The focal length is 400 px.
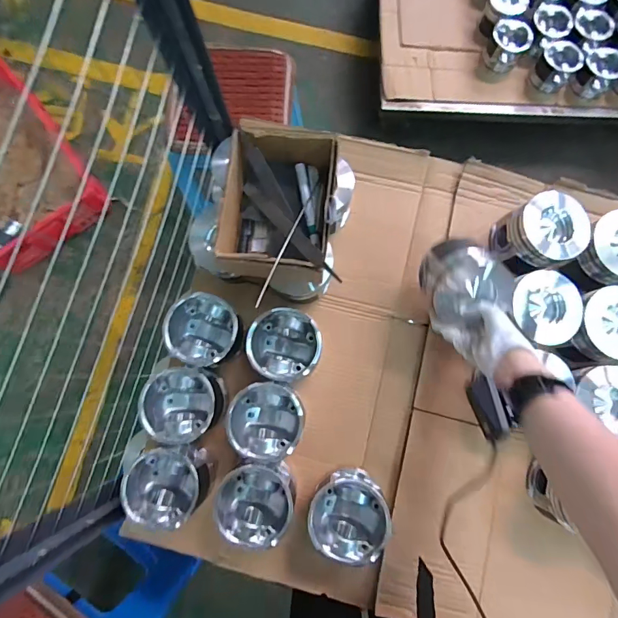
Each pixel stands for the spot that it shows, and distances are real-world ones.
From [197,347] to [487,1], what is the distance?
1.449 m

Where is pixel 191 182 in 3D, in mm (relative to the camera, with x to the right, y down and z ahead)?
(-327, -353, 1109)

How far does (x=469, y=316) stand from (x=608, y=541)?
12.51 inches

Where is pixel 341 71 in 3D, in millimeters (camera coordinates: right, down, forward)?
(124, -893, 1494)

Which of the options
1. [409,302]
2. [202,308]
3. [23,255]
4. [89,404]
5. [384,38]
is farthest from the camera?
[23,255]

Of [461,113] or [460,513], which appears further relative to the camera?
[461,113]

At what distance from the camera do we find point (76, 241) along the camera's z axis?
51.64 inches

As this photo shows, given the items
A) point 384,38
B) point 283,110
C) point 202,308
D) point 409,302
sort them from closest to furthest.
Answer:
point 202,308, point 409,302, point 283,110, point 384,38

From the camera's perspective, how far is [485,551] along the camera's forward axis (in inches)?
24.99

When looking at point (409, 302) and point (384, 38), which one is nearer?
point (409, 302)

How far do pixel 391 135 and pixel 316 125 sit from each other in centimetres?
29.3

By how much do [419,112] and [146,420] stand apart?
1209mm

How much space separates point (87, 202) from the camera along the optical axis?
130.2 cm

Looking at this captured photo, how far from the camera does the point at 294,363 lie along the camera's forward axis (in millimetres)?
614

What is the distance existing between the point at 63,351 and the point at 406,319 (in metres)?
0.996

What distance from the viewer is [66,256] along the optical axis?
1.298 metres

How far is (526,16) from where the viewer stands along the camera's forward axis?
47.89 inches

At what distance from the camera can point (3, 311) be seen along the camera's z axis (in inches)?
54.16

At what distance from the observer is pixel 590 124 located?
130.4 centimetres

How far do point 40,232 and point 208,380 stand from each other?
106.4cm

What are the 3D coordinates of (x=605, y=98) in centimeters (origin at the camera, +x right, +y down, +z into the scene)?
(93.5, -66.2, 125.2)

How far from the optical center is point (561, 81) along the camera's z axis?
1.224m

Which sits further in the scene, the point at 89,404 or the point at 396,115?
the point at 396,115
